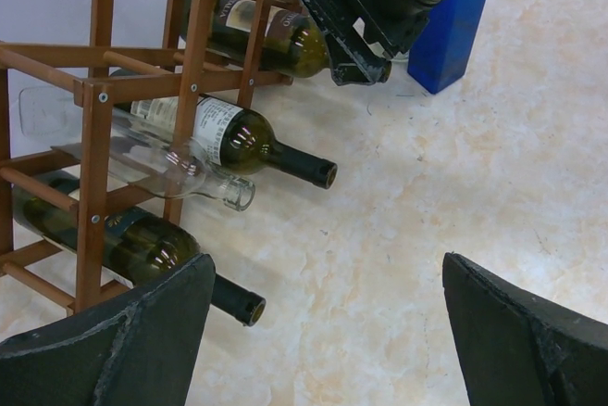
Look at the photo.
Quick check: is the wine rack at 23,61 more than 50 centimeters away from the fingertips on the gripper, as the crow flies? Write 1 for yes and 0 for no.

0

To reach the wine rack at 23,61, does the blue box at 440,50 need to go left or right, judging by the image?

left

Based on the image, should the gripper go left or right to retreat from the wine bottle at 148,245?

right

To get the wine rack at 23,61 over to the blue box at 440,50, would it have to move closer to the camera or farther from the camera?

farther

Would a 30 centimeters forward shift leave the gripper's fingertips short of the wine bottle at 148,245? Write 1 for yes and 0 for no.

0

